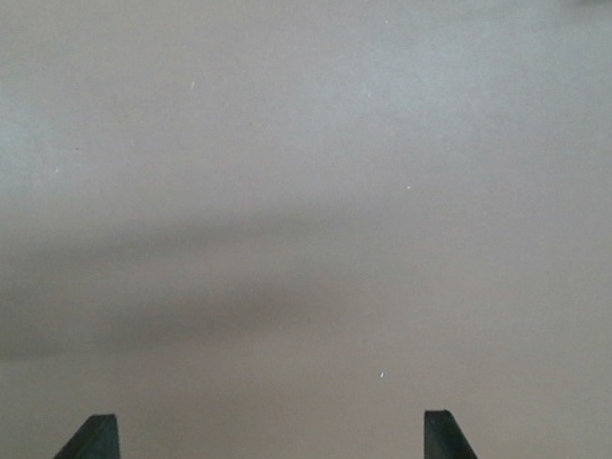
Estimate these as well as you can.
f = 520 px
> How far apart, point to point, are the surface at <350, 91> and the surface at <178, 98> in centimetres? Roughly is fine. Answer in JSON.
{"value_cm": 19}
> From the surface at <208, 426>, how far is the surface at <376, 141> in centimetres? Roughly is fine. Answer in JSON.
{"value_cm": 40}
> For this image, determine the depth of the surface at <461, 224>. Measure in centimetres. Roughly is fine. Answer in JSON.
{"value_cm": 58}
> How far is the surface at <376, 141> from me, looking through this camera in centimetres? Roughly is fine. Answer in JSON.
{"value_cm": 57}
